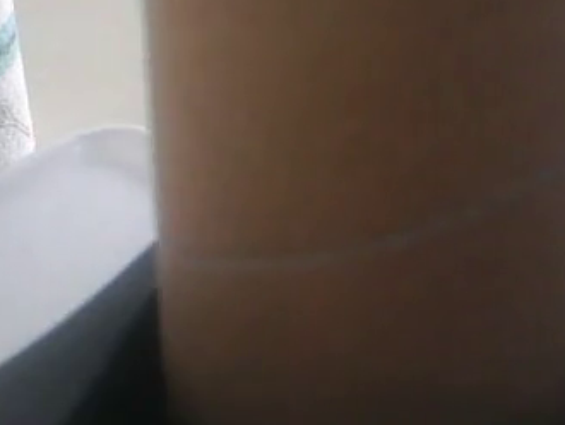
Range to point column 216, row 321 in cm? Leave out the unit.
8.3
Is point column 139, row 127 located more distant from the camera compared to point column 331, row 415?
Yes.
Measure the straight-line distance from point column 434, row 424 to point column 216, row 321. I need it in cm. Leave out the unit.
2.3
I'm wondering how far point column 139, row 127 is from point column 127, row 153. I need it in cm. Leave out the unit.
1.9
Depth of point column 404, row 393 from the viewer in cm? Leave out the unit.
8.1
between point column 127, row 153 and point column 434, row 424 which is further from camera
point column 127, row 153
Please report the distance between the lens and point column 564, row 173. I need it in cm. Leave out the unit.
6.8
